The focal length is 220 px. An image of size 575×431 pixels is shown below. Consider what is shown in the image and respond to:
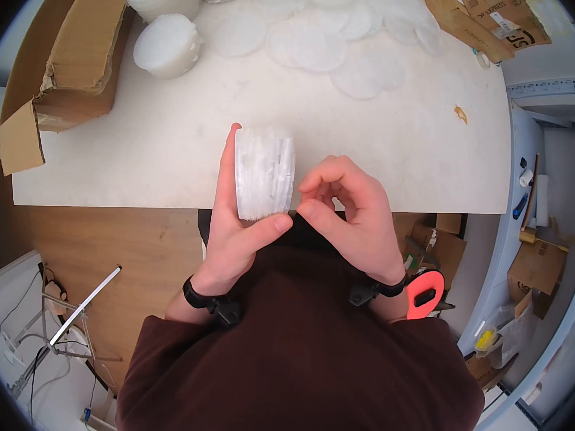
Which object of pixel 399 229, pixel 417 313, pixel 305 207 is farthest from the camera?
pixel 399 229

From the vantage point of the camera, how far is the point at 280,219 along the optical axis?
19.1 centimetres

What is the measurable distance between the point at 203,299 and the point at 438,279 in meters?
0.913

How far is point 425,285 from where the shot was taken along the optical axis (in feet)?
2.442

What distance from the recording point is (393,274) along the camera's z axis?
22.3 centimetres

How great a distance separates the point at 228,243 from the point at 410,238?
124.0 centimetres

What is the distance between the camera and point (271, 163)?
6.63 inches

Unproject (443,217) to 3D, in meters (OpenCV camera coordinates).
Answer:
(0.824, 0.014, 0.956)

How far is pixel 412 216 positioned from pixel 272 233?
48.13 inches

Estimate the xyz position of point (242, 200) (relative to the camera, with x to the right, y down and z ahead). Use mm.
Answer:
(-36, -12, 176)

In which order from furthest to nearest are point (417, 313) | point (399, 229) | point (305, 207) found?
point (399, 229) > point (417, 313) > point (305, 207)

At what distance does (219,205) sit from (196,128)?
0.139 meters

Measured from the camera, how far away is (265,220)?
0.194 metres

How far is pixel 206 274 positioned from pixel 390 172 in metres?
0.302

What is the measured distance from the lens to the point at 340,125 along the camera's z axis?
294mm

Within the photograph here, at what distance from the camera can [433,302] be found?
769 millimetres

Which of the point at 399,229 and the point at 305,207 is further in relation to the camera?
the point at 399,229

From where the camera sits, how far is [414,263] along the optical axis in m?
1.072

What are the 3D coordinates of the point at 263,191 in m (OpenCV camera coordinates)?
(-0.019, -0.019, 0.175)

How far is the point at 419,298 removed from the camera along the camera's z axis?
2.442 feet

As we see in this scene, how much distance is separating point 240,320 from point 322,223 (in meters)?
0.180
